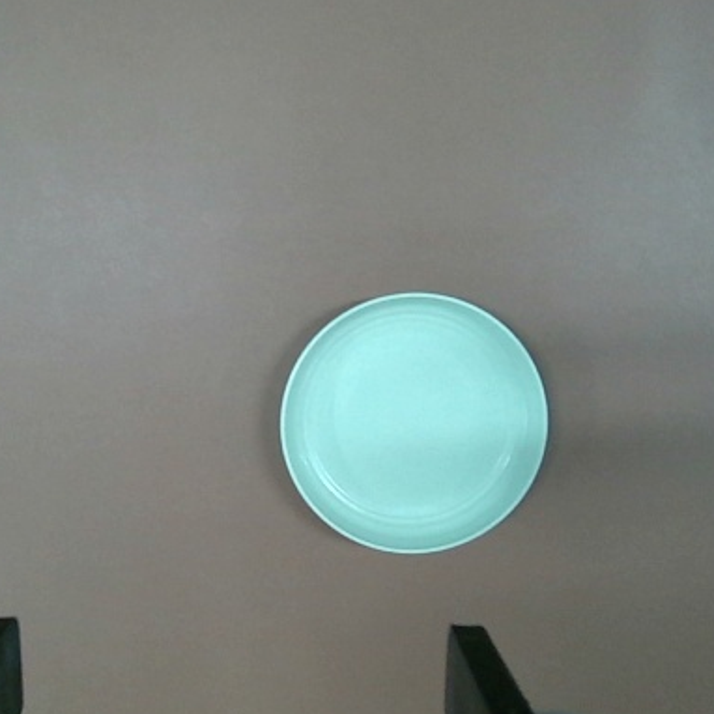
The side offset from the fingertips to the mint green plate near (414, 427) works out to 11.3 cm to the right.
The forward offset of the mint green plate near (414, 427) from the gripper's fingertips along the approach axis is 40.2 cm.
